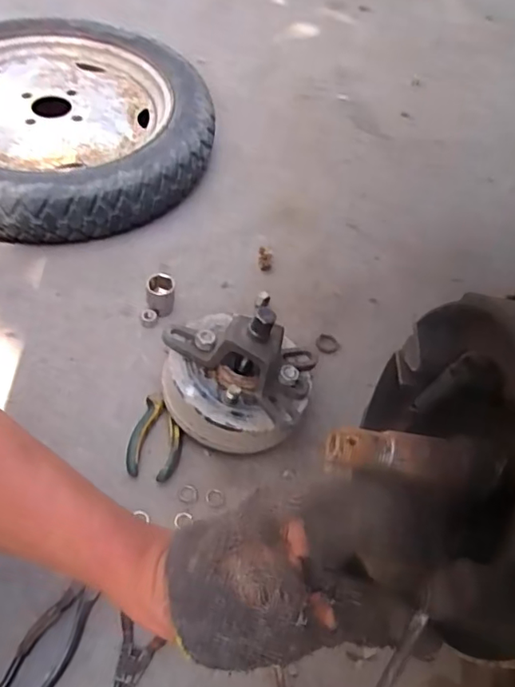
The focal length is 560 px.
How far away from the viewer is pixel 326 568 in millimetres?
257

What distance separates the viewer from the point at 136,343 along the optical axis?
0.711 m

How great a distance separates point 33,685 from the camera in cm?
44.5

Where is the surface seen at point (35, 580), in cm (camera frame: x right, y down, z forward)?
(-22.4, 24.0, 51.1)

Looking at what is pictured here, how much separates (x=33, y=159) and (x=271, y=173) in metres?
0.384

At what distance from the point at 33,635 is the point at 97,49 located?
3.172ft

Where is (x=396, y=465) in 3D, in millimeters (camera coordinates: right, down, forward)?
(64, 59, 264)

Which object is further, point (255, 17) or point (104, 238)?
point (255, 17)

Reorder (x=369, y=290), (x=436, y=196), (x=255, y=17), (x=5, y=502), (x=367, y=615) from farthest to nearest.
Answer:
1. (x=255, y=17)
2. (x=436, y=196)
3. (x=369, y=290)
4. (x=5, y=502)
5. (x=367, y=615)

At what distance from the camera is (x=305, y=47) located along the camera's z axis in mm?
1288

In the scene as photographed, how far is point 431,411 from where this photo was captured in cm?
31.9

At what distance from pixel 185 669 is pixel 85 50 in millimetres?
1019

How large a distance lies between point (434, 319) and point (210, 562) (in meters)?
0.166

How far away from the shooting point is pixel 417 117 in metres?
1.159

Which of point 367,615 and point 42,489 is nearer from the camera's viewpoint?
point 367,615

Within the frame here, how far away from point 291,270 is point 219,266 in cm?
10.7

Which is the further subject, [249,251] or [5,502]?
[249,251]

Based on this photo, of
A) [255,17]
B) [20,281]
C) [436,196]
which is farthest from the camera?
[255,17]

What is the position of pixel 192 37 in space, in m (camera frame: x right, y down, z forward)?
(-0.146, -0.631, 1.282)

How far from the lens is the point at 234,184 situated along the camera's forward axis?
0.946m

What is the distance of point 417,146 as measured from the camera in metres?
1.117

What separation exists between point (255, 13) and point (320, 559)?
132.0 cm

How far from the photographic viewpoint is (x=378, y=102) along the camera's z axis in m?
1.178
